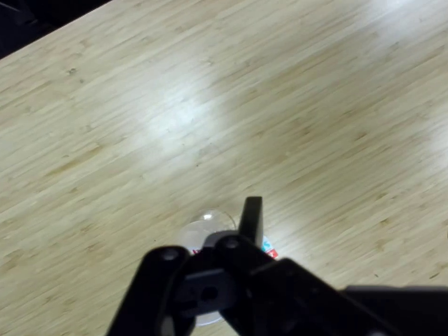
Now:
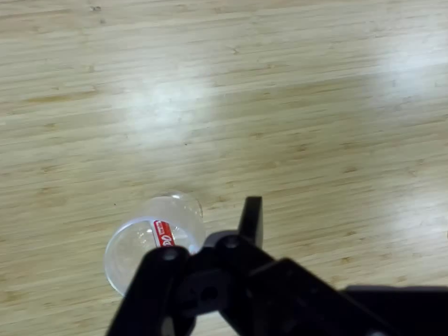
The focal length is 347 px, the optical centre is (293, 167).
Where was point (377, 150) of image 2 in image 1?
[381, 107]
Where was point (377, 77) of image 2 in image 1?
[356, 35]
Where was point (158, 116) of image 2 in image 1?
[163, 149]
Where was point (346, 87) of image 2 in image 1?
[329, 57]
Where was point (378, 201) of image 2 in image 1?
[398, 156]
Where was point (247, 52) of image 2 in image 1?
[222, 59]
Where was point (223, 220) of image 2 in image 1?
hidden
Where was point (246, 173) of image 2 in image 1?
[262, 173]
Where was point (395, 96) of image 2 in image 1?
[381, 47]
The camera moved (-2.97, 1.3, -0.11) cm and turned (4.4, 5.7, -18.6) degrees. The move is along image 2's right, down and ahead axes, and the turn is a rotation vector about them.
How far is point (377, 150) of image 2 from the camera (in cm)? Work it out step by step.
In image 1: (381, 107)
Lens distortion: small
Without the rotation = (381, 107) rotated by (-4.4, -5.7, 18.6) degrees = (355, 159)
Shift in x = 355 - 377 = -22 px
Pixels from centre = 355 - 293 = 62 px
Depth = (focal length * move right - pixels from centre * move ahead) / shift = (347 * (-2.97) - 62 * (-0.11)) / (-22) = (-1030.59 - (-6.82)) / (-22) = -1023.77 / (-22) = 46.5 cm
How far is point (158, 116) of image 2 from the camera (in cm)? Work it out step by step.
In image 1: (163, 149)
Lens distortion: small
Without the rotation = (163, 149) rotated by (-4.4, -5.7, 18.6) degrees = (132, 127)
Shift in x = 132 - 158 = -26 px
Pixels from centre = 132 - 293 = -161 px
Depth = (focal length * move right - pixels from centre * move ahead) / shift = (347 * (-2.97) - (-161) * (-0.11)) / (-26) = (-1030.59 - 17.71) / (-26) = -1048.3 / (-26) = 40.3 cm
